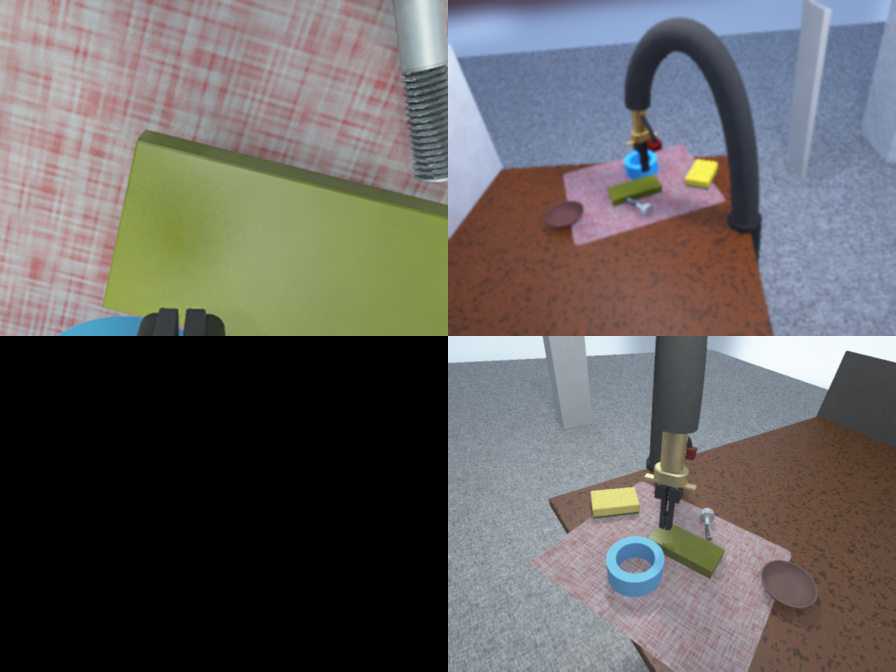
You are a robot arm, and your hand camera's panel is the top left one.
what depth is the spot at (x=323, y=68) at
Around 0.181 meters.
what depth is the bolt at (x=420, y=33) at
Around 0.154 meters.
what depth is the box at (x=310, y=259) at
Around 0.173 meters.
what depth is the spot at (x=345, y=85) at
Around 0.183 meters.
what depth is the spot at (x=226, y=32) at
Around 0.176 meters.
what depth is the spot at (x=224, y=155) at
Around 0.172 meters.
